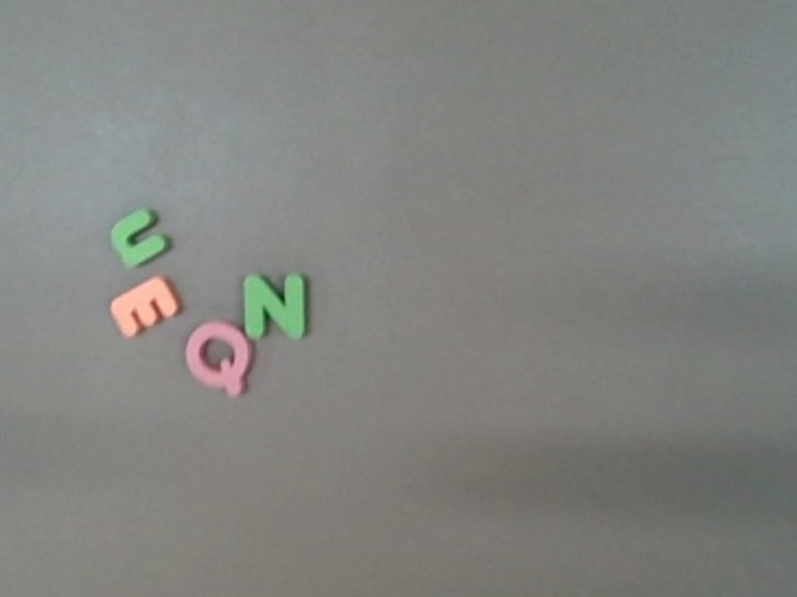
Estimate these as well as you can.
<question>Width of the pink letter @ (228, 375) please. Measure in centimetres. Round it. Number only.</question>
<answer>3</answer>
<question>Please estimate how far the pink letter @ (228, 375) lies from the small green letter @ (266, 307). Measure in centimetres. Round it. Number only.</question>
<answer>4</answer>
